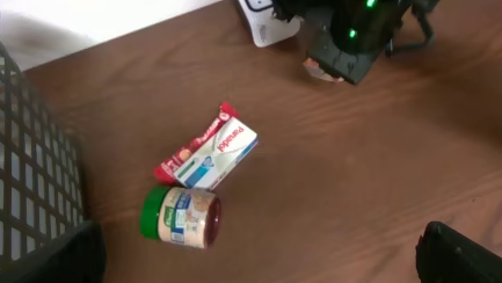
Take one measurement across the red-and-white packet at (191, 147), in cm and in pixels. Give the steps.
Physical size ≈ 15.3 cm
Opposite edges: (159, 180), (232, 107)
Size in pixels = √((232 − 159)² + (180 − 107)²) = 103 px
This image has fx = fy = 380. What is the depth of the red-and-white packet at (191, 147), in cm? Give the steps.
Distance from the camera = focal length × physical size / size in pixels = 380 × 15.3 / 103 = 56.4 cm
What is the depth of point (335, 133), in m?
0.56
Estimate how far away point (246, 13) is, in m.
0.62
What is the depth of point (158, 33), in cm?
70.9
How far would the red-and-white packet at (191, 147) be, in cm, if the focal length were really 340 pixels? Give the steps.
Distance from the camera = focal length × physical size / size in pixels = 340 × 15.3 / 103 = 50.5 cm
